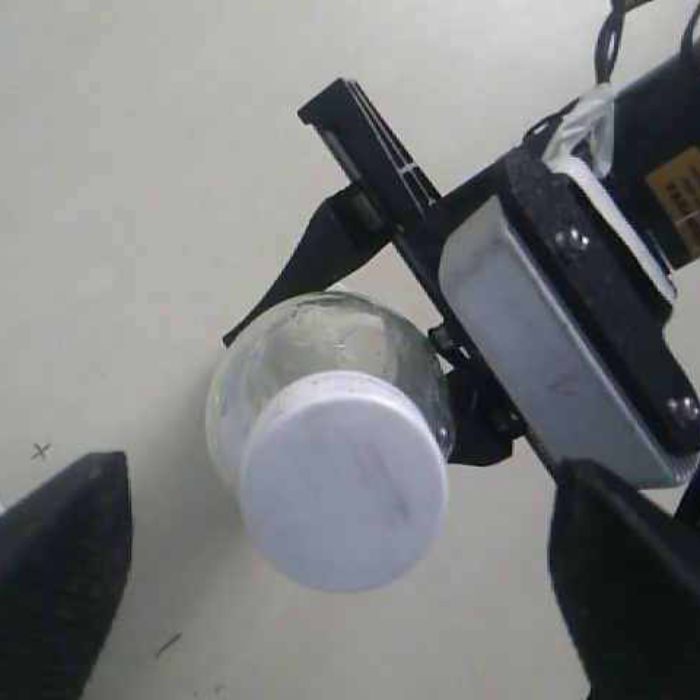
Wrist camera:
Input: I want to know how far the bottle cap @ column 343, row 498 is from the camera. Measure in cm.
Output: 12 centimeters
